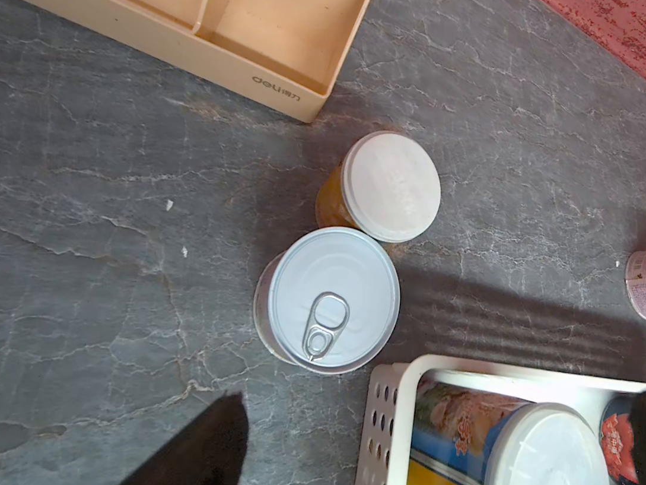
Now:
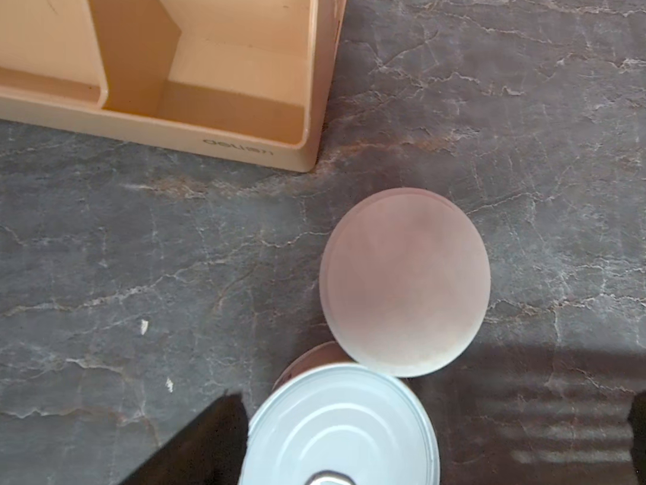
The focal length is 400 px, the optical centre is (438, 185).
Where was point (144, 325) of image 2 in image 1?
[169, 203]
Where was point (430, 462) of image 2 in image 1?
[392, 302]
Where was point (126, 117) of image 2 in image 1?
[210, 45]
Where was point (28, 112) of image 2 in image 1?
[121, 23]
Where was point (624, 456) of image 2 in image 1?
[496, 357]
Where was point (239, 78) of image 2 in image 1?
[268, 46]
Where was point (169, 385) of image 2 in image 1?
[184, 252]
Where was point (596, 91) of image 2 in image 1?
[499, 122]
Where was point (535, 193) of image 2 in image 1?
[456, 177]
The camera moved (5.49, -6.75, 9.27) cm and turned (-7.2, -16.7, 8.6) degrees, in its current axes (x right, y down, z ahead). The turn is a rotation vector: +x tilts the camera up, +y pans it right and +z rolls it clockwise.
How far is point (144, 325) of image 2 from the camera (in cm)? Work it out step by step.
In image 1: (169, 203)
Lens distortion: small, but non-square pixels can throw off triangulation
Depth by eye ≈ 19.4 cm
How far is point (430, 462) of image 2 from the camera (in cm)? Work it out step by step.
In image 1: (392, 302)
Lens distortion: small, but non-square pixels can throw off triangulation
Depth by eye ≈ 15.3 cm
